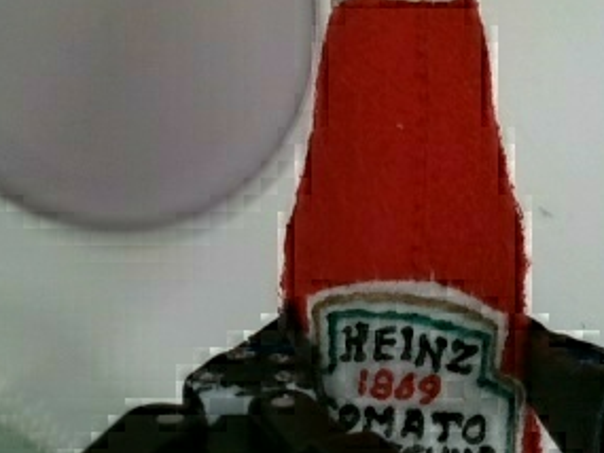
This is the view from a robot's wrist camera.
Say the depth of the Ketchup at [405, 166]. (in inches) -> 5.8 inches.
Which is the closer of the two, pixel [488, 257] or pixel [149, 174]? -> Pixel [488, 257].
